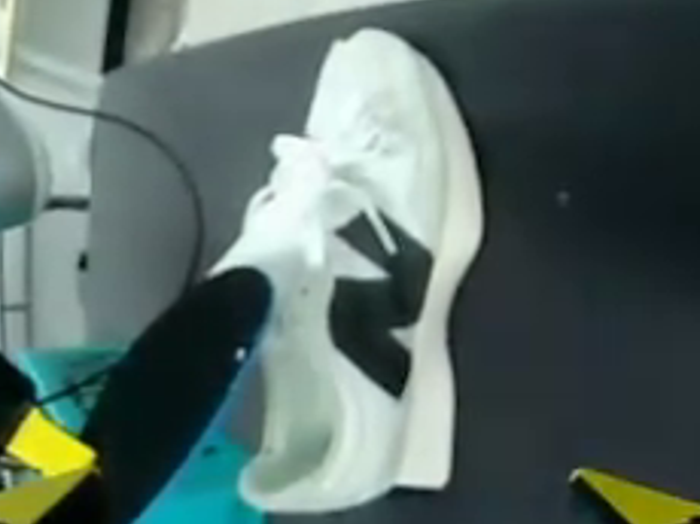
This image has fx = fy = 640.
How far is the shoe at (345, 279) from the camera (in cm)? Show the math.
Actual size ≈ 28.1 cm
Edge pixels: (314, 511), (380, 31)
Apparent size = √((380 - 314)² + (511 - 31)²) = 485 px
Depth = focal length × actual size / apparent size = 640 × 28.1 / 485 = 37.1 cm
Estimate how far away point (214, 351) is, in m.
0.27
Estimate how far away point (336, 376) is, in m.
0.33
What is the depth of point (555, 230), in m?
0.32
